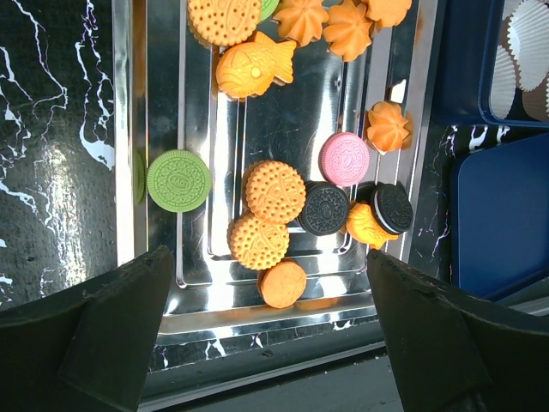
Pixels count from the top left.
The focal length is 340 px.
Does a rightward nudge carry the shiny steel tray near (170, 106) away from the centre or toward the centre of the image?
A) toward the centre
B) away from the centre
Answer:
A)
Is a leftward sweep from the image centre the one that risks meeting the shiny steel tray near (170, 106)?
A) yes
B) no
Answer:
A)
